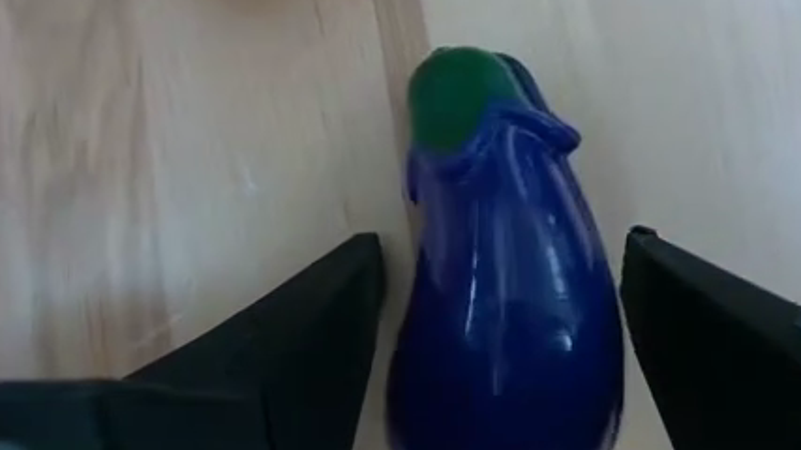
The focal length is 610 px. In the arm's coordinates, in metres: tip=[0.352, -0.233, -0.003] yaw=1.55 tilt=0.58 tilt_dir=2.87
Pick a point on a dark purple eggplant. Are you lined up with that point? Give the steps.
Dark purple eggplant: pixel (498, 317)
Spot straight below the gripper: (494, 260)
Offset right in the image ≈ -0.006 m
Offset up in the image ≈ -0.008 m
Image right, in the arm's axes = (cos(yaw), sin(yaw)) = (cos(1.55), sin(1.55)) = (0.021, 1.000)
Image up, in the arm's axes = (-sin(yaw), cos(yaw)) = (-1.000, 0.021)
Move = offset right × image right + offset up × image up = -0.006 × (0.021, 1.000) + (-0.008) × (-1.000, 0.021) = (0.008, -0.006) m
Goal = tip + move = (0.352, -0.233) + (0.008, -0.006) = (0.360, -0.239) m
Distance to move = √(0.008² + (-0.006)²) = 0.010 m
Lined up (within 0.02 m)? 0.010 < 0.02, so yes
